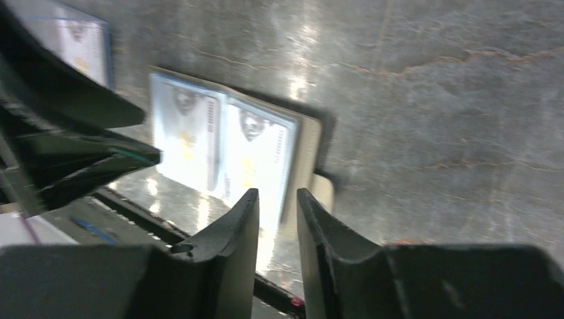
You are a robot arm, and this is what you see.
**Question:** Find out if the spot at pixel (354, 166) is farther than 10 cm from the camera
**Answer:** yes

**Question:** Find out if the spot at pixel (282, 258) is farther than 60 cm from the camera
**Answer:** no

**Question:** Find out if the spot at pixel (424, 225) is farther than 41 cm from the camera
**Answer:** no

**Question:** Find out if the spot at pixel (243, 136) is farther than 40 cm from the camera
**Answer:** no

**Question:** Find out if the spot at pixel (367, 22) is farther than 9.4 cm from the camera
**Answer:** yes

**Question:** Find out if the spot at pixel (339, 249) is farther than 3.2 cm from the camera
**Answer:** yes

